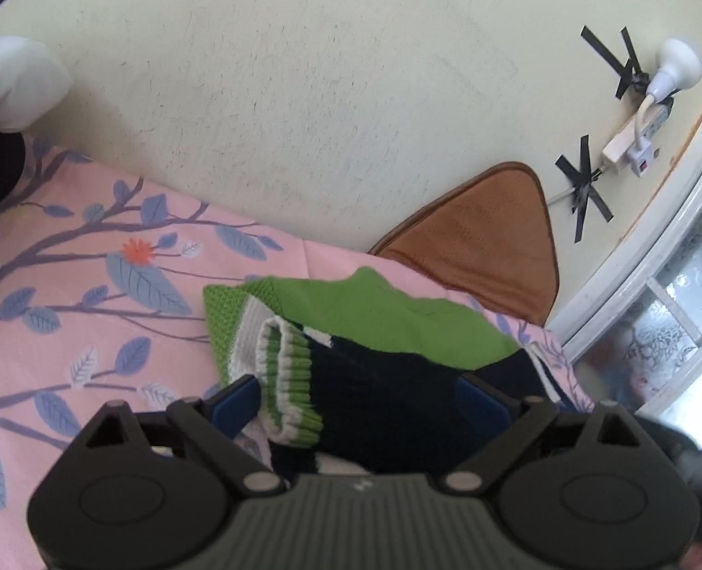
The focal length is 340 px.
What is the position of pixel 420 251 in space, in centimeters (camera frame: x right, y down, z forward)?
(7.9, -3.9, 38.8)

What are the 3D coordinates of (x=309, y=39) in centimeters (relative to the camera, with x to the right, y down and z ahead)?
(-3.5, -19.9, 22.4)

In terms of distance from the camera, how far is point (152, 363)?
146mm

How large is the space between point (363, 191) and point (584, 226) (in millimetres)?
396

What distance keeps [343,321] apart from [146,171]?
0.217 meters

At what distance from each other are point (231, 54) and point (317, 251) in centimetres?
19.8

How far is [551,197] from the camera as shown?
1.334 feet

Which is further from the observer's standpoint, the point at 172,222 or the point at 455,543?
the point at 172,222

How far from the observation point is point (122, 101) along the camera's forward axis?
20.6 centimetres

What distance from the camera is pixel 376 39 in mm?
236

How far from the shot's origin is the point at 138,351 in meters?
0.146

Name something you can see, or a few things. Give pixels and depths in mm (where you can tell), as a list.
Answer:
- cream wall (308, 122): 274 mm
- white power strip (629, 136): 321 mm
- brown cushion (487, 241): 406 mm
- pink bedsheet (79, 315): 137 mm
- small knitted sweater (377, 374)

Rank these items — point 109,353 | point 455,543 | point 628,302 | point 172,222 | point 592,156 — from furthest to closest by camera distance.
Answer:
point 628,302, point 592,156, point 172,222, point 109,353, point 455,543

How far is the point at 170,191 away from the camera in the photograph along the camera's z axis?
26.5 centimetres

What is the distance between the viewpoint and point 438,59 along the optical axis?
0.259 m

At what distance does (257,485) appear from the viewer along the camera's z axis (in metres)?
0.059

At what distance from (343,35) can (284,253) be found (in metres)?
0.198

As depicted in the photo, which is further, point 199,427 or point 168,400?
point 168,400
